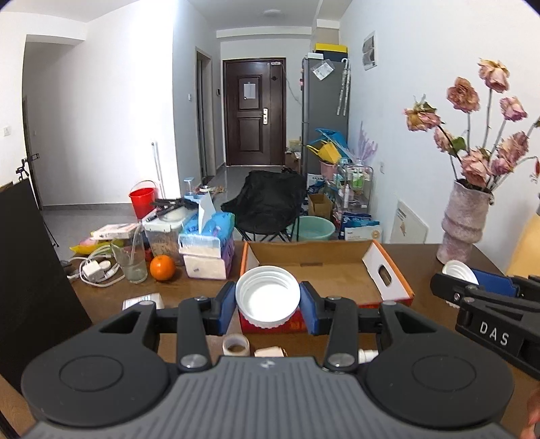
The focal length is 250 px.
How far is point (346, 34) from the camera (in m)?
2.385
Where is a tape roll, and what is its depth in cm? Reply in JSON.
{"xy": [235, 343], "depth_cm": 39.6}
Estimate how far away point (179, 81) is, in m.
2.457
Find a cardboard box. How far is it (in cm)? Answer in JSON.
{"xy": [319, 206], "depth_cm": 236.5}
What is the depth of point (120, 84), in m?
2.235
